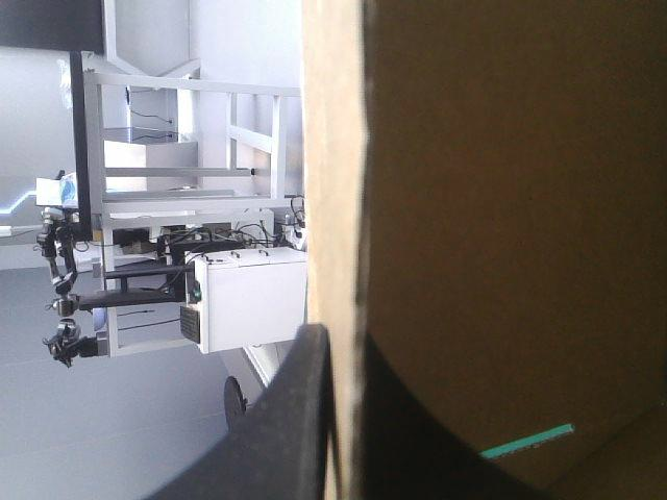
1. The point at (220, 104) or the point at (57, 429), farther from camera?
the point at (220, 104)
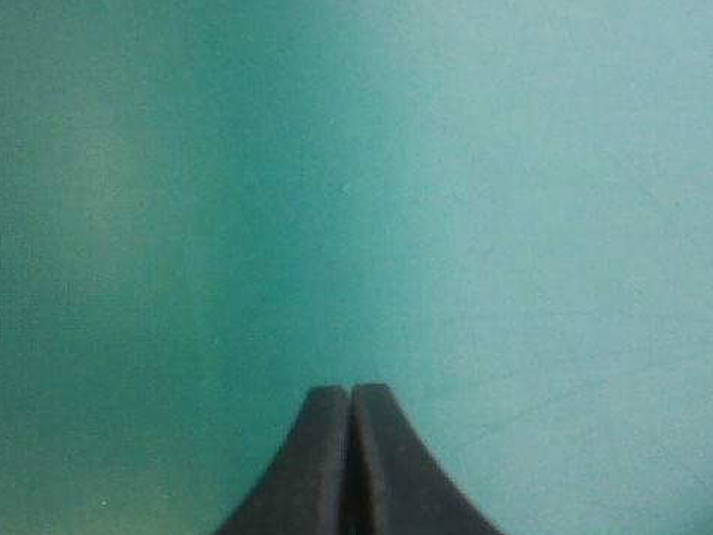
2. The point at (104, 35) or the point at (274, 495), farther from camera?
the point at (104, 35)
